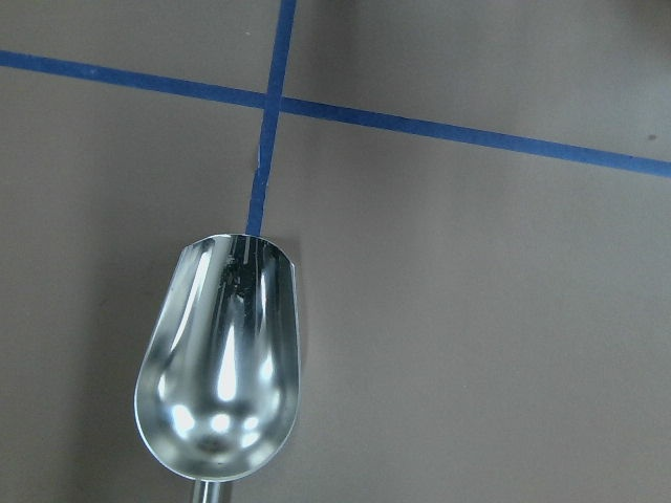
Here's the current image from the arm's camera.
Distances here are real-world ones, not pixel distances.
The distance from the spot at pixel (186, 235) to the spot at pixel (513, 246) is 22 cm.
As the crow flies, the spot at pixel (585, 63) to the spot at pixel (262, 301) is 27 cm.
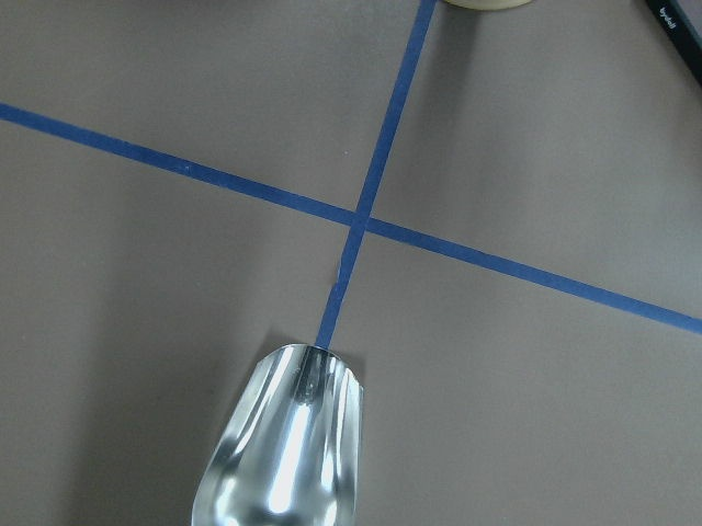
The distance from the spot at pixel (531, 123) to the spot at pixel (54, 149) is 31 cm.
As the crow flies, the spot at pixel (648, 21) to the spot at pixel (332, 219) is 26 cm.
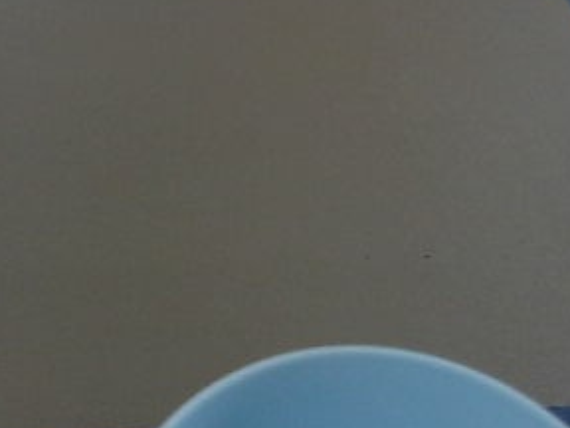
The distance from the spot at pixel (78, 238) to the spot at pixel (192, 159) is 7 cm.
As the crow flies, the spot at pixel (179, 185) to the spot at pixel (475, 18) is 23 cm.
